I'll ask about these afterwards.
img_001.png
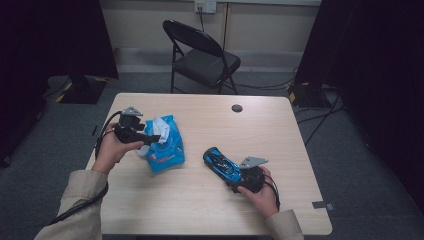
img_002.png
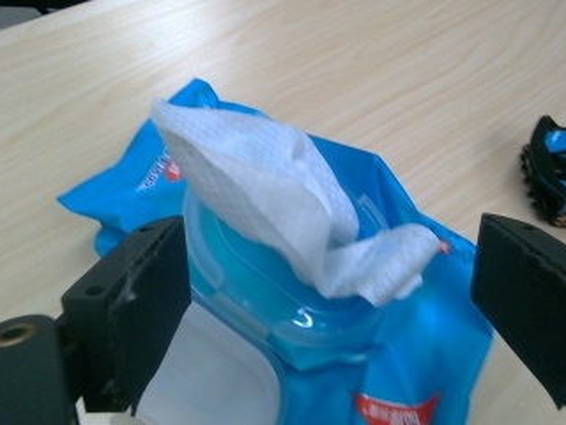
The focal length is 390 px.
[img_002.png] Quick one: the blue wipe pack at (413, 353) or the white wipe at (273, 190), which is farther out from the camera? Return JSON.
{"estimate": "blue wipe pack"}

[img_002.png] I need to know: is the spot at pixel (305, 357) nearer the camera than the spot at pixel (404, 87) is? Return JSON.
{"estimate": true}

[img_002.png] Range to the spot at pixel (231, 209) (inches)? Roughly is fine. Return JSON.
{"estimate_in": 5}

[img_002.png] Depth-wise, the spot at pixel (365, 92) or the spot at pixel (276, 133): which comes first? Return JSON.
{"estimate": "spot at pixel (276, 133)"}

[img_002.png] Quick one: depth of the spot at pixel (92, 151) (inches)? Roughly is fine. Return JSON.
{"estimate_in": 10}

